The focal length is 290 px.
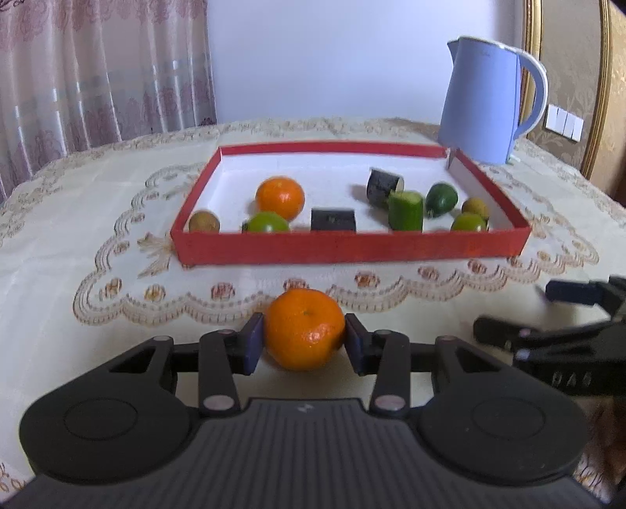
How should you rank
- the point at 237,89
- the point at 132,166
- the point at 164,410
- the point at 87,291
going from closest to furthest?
the point at 164,410, the point at 87,291, the point at 132,166, the point at 237,89

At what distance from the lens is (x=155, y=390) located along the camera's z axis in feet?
0.195

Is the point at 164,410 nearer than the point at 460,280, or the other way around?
the point at 164,410

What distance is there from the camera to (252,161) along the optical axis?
1.124ft

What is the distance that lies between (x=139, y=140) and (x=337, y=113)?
0.773m

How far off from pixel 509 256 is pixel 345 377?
0.662 ft

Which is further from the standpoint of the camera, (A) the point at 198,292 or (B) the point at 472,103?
(B) the point at 472,103

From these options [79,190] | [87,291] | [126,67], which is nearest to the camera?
[87,291]

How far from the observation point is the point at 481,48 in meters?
0.330

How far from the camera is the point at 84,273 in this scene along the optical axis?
0.665 ft

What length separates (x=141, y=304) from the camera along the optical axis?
182 mm

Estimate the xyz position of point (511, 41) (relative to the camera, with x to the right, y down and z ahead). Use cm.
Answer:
(71.3, -71.7, 62.2)

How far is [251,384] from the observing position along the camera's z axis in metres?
0.142

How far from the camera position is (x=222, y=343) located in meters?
0.091

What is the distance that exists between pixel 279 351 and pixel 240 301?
0.234ft

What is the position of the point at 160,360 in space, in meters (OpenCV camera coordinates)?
(-0.044, 0.034, 0.077)

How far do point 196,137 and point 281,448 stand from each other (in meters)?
0.525

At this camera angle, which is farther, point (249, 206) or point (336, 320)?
point (249, 206)

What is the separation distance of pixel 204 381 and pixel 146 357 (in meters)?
0.029

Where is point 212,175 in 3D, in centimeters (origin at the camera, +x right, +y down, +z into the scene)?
(-10.2, -8.0, 30.1)

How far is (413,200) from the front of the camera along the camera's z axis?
0.231 m

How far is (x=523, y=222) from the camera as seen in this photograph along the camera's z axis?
0.220m

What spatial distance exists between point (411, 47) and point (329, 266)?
1.000m
